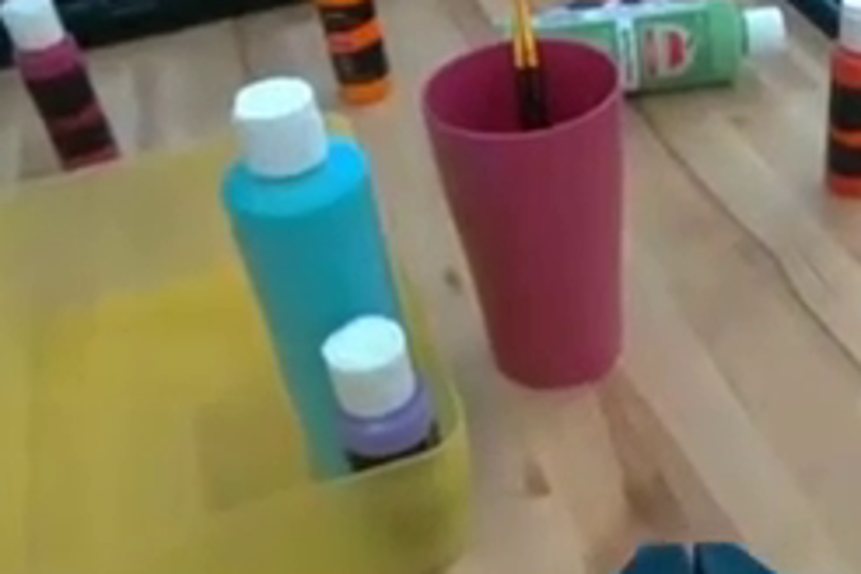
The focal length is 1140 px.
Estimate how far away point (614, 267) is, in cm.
46.7
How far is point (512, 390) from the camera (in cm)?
49.5
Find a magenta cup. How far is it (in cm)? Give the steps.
Location: (533, 183)
Endpoints: (453, 213), (621, 213)
Apparent size = 621 − 453 = 168 px
Physical size ≈ 6.4 cm
Distance from the camera = focal length × physical size ÷ apparent size = 1140 × 6.4 ÷ 168 = 43.4 cm
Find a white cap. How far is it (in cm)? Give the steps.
Location: (365, 351)
Endpoints: (355, 318), (384, 415)
Apparent size = √((384 − 355)² + (415 − 318)²) = 101 px
Physical size ≈ 3.3 cm
Distance from the camera = focal length × physical size ÷ apparent size = 1140 × 3.3 ÷ 101 = 37.2 cm
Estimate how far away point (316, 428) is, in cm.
42.1
